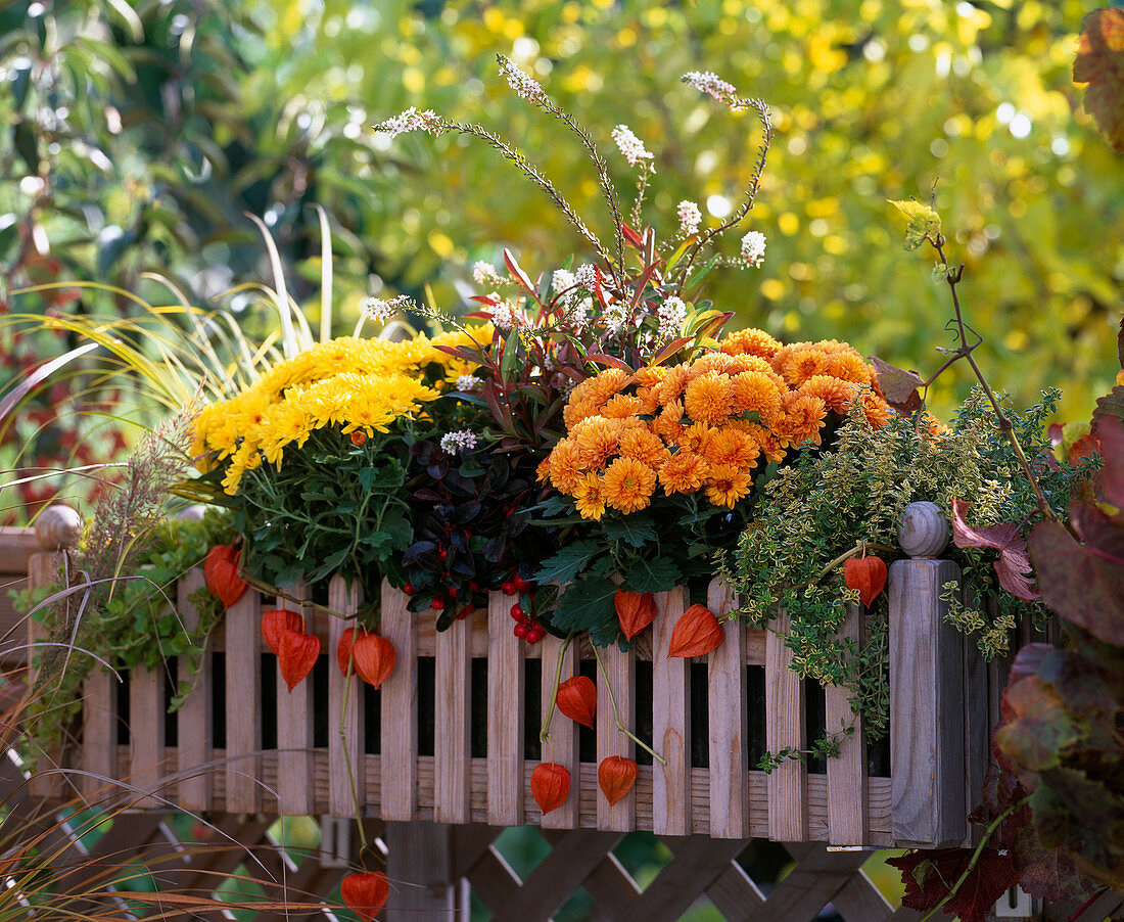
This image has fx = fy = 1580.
Looking through the camera, point (535,699) is about 5 feet away.
Along the camera's viewing axis, the orange flower cluster at (704,420) is 4 feet out.
Given the red-tinted leaf at (1000,543) and point (230,422), the farther one from the lens is point (230,422).
Going straight from the red-tinted leaf at (1000,543) to the orange flower cluster at (704,420) covers 1 foot.
Relative to the camera, the wooden planter box sits at a depth of 5 feet.
The camera sees point (126,633) at a depth of 5 feet.
